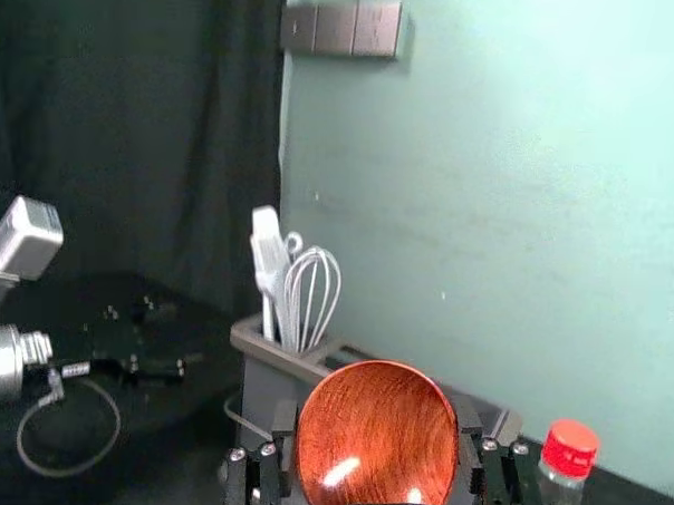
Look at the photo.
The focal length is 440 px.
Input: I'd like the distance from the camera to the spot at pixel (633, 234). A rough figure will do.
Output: The camera is 70 centimetres from the spot at pixel (633, 234).
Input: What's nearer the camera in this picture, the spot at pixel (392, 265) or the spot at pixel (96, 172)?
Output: The spot at pixel (96, 172) sits closer.
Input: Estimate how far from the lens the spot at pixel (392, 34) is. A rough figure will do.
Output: I'd say 79 centimetres.
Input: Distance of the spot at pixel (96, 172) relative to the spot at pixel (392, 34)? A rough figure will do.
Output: Around 59 centimetres.
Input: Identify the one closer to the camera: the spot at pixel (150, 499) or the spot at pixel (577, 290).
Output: Going with the spot at pixel (150, 499).
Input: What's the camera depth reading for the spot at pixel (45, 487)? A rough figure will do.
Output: 39 centimetres.
